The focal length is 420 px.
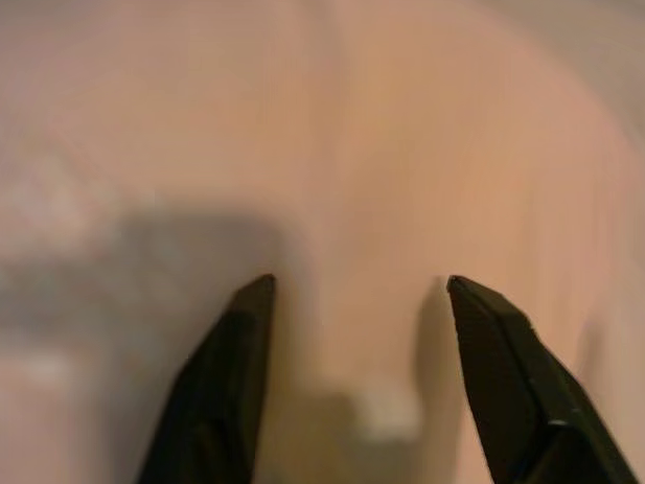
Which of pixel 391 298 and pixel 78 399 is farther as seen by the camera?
pixel 391 298

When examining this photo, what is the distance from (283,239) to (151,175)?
0.036m

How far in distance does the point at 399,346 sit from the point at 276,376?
3.3cm

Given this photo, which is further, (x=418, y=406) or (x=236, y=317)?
(x=418, y=406)

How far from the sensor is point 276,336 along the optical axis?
0.348 feet

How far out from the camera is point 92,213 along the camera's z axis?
3.76 inches

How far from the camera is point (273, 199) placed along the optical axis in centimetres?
11.2

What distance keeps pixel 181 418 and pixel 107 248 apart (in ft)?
0.152

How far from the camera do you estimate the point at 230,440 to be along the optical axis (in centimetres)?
7.0

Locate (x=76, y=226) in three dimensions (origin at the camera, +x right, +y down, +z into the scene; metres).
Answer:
(-0.054, -0.003, 0.094)

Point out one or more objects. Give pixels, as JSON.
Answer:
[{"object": "pink bedding", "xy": [405, 147]}]

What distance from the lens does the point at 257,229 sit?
108 mm

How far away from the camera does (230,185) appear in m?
0.108

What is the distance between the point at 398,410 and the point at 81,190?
0.093m

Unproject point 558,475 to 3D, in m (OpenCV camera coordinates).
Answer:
(0.038, 0.037, 0.068)

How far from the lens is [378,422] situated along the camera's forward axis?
0.106 metres

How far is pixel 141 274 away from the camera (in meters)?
0.096
